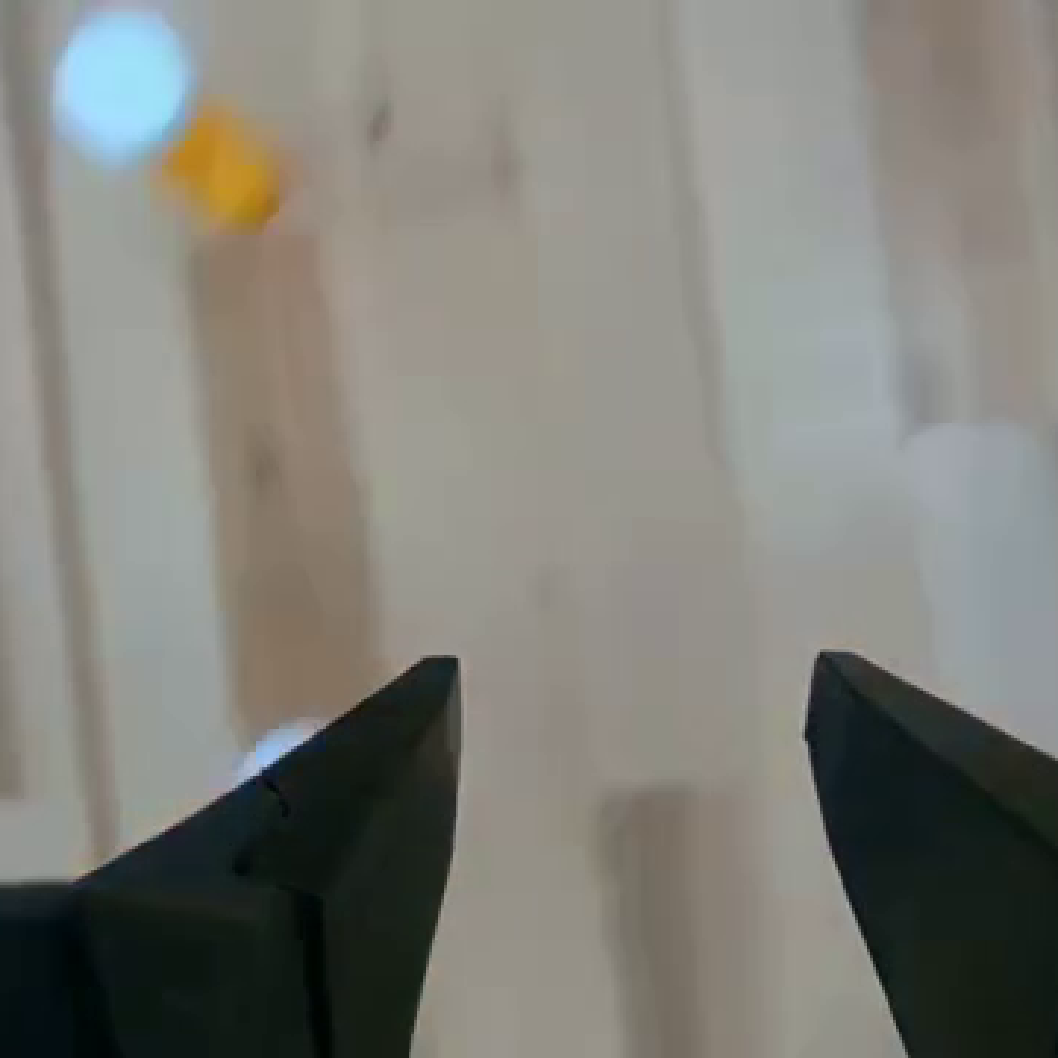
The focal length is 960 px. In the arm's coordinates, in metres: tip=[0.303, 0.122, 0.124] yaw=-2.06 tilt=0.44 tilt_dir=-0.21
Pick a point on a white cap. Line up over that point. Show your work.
White cap: pixel (121, 72)
Spot straight below the gripper: (658, 642)
Error right in the image ≈ -0.101 m
Error up in the image ≈ 0.111 m
Image right, in the arm's axes = (cos(yaw), sin(yaw)) = (cos(-2.06), sin(-2.06)) = (-0.470, -0.883)
Image up, in the arm's axes = (-sin(yaw), cos(yaw)) = (0.883, -0.470)
Move = error right · image right + error up · image up = -0.101 · (-0.470, -0.883) + 0.111 · (0.883, -0.470) = (0.145, 0.037) m
New position = tip + move = (0.303, 0.122) + (0.145, 0.037) = (0.448, 0.159) m
Length of the move = √(0.145² + 0.037²) = 0.150 m
Lined up before moving (within 0.02 m)? 0.150 ≥ 0.02, so no
